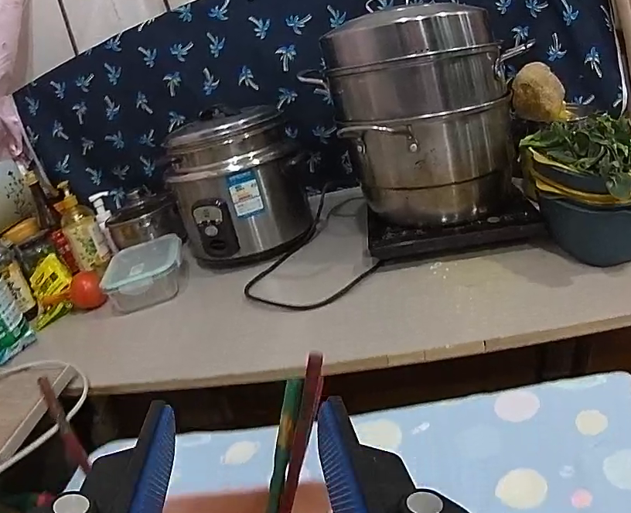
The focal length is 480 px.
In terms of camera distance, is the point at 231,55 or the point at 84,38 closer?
the point at 231,55

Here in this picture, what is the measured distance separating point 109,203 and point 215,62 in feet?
1.47

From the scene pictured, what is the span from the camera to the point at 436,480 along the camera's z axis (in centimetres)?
39.4

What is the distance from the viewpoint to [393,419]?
1.586 ft

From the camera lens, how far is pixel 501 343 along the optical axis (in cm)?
52.0

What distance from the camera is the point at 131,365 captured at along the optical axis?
2.096ft

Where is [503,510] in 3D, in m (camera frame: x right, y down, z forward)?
(0.167, 0.207, 0.343)

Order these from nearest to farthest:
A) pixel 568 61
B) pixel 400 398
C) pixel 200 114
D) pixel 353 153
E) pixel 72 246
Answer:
pixel 400 398 → pixel 353 153 → pixel 568 61 → pixel 72 246 → pixel 200 114

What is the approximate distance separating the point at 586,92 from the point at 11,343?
1215mm

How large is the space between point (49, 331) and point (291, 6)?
32.49 inches

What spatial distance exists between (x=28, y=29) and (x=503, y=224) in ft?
4.14

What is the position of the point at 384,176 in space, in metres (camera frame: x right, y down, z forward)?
(0.105, -0.121, 0.711)

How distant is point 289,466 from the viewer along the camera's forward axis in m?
0.24

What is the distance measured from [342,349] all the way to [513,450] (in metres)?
0.24

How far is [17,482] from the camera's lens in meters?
0.59

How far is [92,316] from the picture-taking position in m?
0.83

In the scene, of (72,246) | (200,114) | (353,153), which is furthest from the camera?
(200,114)

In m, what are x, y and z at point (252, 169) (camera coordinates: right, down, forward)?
(-0.104, -0.148, 0.799)

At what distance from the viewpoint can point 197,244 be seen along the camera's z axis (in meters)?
0.85

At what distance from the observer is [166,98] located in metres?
1.03

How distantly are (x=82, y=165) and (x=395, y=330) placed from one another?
3.148 ft

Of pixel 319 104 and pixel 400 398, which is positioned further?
pixel 319 104

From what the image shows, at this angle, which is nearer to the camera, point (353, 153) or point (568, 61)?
point (353, 153)
